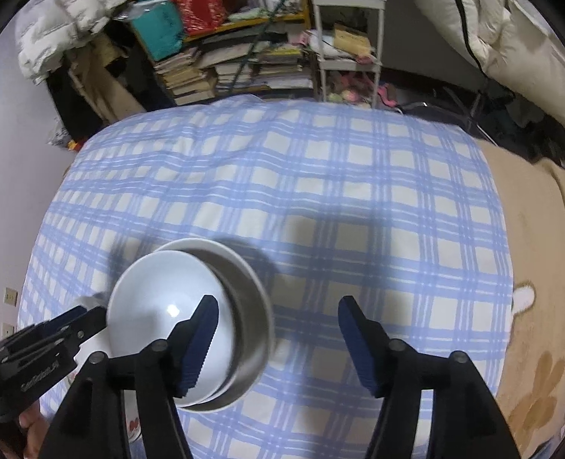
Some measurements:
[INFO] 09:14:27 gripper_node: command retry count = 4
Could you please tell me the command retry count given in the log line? The command retry count is 4.
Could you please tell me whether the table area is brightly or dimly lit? Brightly lit
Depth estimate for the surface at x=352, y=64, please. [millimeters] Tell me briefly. Roughly 555 mm.
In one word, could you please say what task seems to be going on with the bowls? Stacking
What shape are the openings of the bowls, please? The bowls have round openings.
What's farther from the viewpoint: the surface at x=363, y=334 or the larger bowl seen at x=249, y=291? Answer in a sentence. The larger bowl seen at x=249, y=291 sits farther back.
